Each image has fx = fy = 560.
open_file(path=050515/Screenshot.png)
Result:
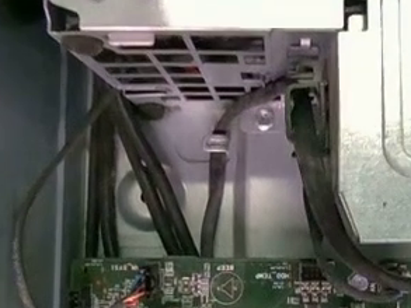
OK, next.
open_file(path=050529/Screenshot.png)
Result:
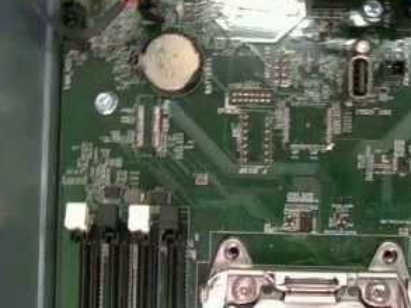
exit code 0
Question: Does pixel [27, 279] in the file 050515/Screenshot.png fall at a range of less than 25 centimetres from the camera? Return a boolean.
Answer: True

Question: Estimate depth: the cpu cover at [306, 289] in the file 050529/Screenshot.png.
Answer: 18.7 centimetres

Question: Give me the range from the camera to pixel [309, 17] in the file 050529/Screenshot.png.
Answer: 19.9 centimetres

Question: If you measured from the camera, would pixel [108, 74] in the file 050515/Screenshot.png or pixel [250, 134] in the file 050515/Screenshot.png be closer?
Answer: Pixel [108, 74] in the file 050515/Screenshot.png

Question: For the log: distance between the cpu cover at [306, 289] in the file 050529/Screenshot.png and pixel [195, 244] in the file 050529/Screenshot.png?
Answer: 4.2 centimetres

